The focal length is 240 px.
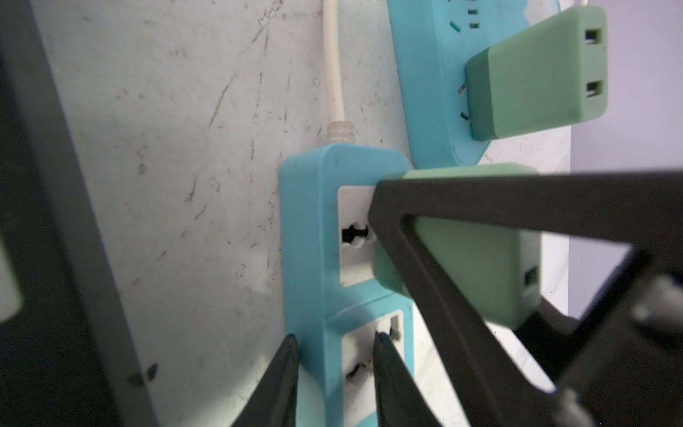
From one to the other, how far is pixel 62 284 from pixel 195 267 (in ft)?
0.133

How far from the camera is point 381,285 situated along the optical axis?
9.9 cm

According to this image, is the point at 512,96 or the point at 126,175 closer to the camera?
the point at 126,175

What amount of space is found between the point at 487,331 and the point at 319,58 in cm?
11.9

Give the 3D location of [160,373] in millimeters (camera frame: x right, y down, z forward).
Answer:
(-61, 51, 83)

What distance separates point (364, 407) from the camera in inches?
3.78

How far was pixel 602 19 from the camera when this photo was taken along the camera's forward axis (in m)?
0.096

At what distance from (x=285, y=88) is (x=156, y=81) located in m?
0.046

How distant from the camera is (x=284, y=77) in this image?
10.5cm

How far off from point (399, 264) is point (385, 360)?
0.030m

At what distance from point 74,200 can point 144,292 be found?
3.2cm

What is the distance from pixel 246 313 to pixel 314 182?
0.058m

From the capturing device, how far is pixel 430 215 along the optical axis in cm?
6.7

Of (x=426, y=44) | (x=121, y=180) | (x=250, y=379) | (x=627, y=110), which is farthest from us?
(x=627, y=110)

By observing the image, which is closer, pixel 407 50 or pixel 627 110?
pixel 407 50

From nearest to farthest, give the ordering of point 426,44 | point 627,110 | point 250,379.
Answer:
point 250,379 < point 426,44 < point 627,110

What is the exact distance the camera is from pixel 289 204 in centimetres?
9.5

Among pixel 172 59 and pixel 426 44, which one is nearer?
pixel 172 59

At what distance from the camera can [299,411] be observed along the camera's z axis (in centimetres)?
9.5

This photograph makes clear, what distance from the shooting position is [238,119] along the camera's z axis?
95 millimetres

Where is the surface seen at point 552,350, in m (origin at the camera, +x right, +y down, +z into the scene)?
(0.067, 0.041, 0.080)

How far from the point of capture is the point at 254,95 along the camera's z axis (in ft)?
0.321

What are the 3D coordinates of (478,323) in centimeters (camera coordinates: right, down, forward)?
(3.4, 2.6, 6.2)
